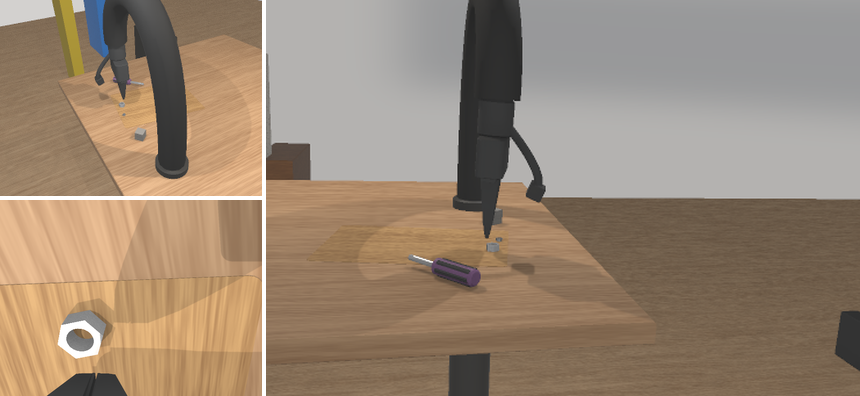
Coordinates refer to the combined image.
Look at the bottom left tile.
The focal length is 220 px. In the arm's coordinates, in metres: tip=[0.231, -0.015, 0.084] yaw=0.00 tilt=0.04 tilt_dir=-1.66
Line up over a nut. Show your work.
Nut: at (78, 342)
Spot straight below the gripper: (105, 342)
Error right in the image ≈ -0.013 m
Error up in the image ≈ 0.004 m
Image right, in the arm's axes = (cos(yaw), sin(yaw)) = (cos(0.00), sin(0.00)) = (1.000, 0.000)
Image up, in the arm's axes = (-sin(yaw), cos(yaw)) = (0.000, 1.000)
Move = error right · image right + error up · image up = -0.013 · (1.000, 0.000) + 0.004 · (0.000, 1.000) = (-0.013, 0.004) m
Goal = tip + move = (0.231, -0.015) + (-0.013, 0.004) = (0.218, -0.011) m
Length of the move = √((-0.013)² + 0.004²) = 0.014 m
Lined up already (within 0.02 m)? 0.014 < 0.02, so yes
